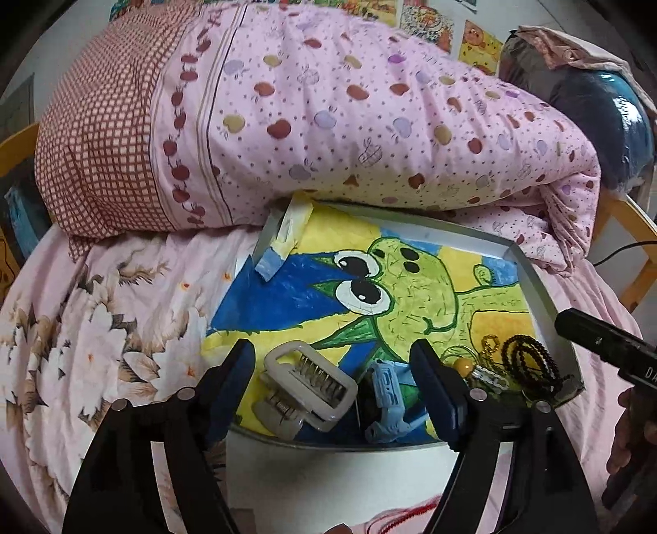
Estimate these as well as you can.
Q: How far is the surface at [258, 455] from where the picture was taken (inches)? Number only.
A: 5
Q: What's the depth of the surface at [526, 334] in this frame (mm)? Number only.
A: 228
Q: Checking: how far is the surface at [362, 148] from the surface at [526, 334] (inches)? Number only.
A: 11
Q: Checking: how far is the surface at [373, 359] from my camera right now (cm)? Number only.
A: 20
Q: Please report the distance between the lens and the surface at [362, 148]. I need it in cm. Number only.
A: 20
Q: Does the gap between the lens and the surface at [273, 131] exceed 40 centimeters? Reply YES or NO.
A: NO
